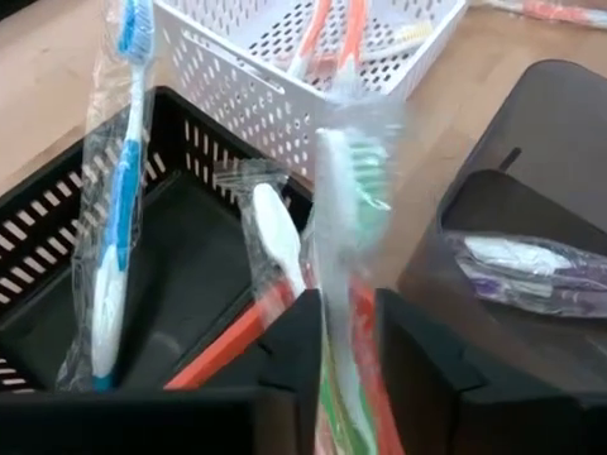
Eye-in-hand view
- Where along the depth axis is the point at (314, 24), counting from the camera?
A: 47.5 cm B: 26.3 cm
- B
- Where along the depth axis is the point at (294, 58), counting from the camera?
A: 38.0 cm B: 26.2 cm
- B
- Where along the depth axis is the point at (501, 99), counting from the camera?
A: 68.5 cm B: 29.9 cm C: 45.2 cm D: 103.7 cm
- B
